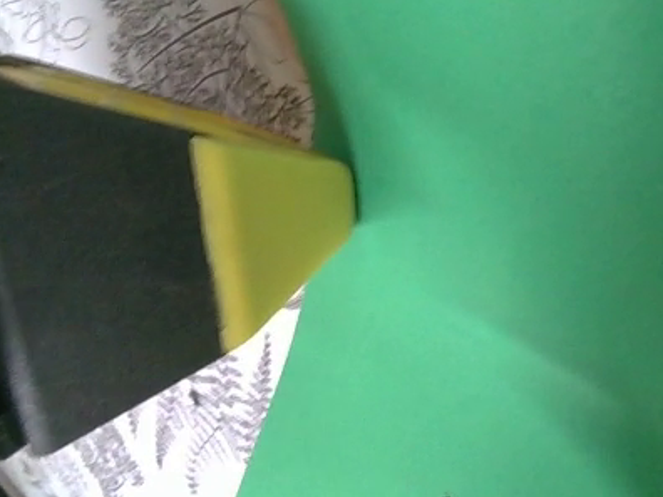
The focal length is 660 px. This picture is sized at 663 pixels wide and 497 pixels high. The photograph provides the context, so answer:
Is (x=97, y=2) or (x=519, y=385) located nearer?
(x=519, y=385)

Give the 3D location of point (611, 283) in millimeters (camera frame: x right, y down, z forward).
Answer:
(42, 5, 94)

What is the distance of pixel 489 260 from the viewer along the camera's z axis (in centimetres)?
11.0

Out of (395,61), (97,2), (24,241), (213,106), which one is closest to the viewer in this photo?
(24,241)

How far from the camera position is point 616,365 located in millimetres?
96

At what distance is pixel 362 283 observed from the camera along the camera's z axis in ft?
0.446

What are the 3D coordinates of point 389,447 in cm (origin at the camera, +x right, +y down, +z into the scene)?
(1.3, 4.4, 14.3)

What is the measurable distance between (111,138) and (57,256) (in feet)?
0.062

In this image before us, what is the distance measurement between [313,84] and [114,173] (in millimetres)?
52

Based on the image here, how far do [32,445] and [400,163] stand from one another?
77 mm

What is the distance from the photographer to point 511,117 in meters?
0.101

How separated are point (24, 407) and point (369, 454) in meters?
0.077

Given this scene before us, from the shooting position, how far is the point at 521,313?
107mm

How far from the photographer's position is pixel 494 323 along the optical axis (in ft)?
0.367

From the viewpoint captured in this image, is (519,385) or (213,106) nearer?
(519,385)

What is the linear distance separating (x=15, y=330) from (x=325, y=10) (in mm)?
78

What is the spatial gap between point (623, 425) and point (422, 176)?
0.054 meters

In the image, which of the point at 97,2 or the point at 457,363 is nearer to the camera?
the point at 457,363

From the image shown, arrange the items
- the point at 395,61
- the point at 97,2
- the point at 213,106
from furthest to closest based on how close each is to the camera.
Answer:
1. the point at 97,2
2. the point at 213,106
3. the point at 395,61

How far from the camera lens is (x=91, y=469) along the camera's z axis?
30.5cm

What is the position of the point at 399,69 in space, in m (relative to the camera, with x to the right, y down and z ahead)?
(0.012, -0.031, 0.116)

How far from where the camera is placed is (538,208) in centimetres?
10.1

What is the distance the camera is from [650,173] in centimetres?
8.6
